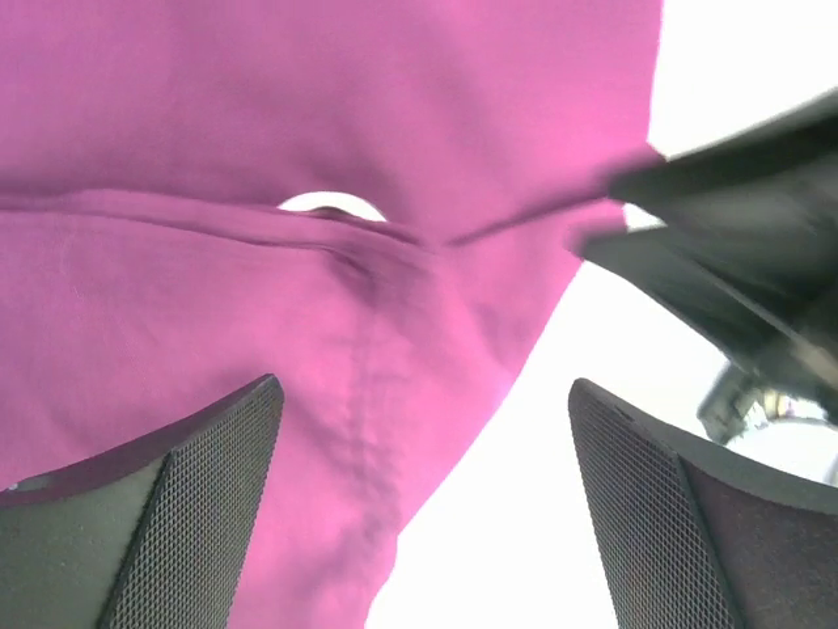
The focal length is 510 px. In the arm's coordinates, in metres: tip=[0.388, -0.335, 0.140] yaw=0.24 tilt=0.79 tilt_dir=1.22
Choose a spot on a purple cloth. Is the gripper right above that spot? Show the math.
Purple cloth: pixel (161, 121)
Where the gripper would land: (306, 311)
Error right in the picture ≈ -0.056 m
Error up in the picture ≈ 0.084 m
Picture right, in the arm's axes = (cos(yaw), sin(yaw)) = (cos(0.24), sin(0.24)) = (0.971, 0.238)
Picture up, in the arm's axes = (-sin(yaw), cos(yaw)) = (-0.238, 0.971)
Move = error right × picture right + error up × picture up = -0.056 × (0.971, 0.238) + 0.084 × (-0.238, 0.971) = (-0.074, 0.068) m
Target = tip + move = (0.388, -0.335) + (-0.074, 0.068) = (0.314, -0.267) m
Length of the move = √((-0.074)² + 0.068²) = 0.100 m
Lined up (within 0.02 m)? 0.100 ≥ 0.02, so no
